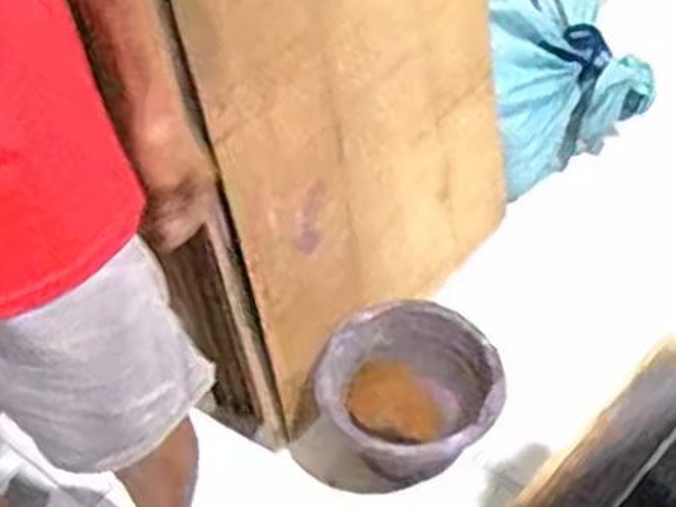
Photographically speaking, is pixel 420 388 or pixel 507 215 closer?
pixel 420 388

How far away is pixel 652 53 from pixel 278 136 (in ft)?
4.00

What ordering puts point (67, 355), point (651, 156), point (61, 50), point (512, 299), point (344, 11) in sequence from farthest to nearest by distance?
1. point (651, 156)
2. point (512, 299)
3. point (344, 11)
4. point (67, 355)
5. point (61, 50)

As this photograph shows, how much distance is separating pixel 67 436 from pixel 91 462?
0.06m

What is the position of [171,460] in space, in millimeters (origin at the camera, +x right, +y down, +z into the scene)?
(-186, 231, 1188)

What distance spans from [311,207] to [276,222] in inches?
2.69

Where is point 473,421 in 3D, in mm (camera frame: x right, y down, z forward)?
(189, 235, 1508)

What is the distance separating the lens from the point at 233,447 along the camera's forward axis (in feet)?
5.20

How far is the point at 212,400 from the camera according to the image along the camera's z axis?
1.69 m

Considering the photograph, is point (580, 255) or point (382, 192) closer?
point (382, 192)

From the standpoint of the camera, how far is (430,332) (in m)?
1.58

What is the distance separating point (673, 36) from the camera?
2307mm

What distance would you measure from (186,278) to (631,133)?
1.11 metres

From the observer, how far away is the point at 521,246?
1.94 meters

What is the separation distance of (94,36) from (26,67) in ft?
0.38

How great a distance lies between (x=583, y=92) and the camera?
6.317 feet

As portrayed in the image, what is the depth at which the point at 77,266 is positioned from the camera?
88.3 cm

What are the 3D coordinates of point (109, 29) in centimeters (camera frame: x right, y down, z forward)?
(-19.0, -18.6, 87.1)

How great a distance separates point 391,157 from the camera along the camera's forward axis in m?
1.59

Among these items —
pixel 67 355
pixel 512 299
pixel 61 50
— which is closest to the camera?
pixel 61 50

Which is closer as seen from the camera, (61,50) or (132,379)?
(61,50)

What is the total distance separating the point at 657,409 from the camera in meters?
0.69

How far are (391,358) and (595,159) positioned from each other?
0.75m
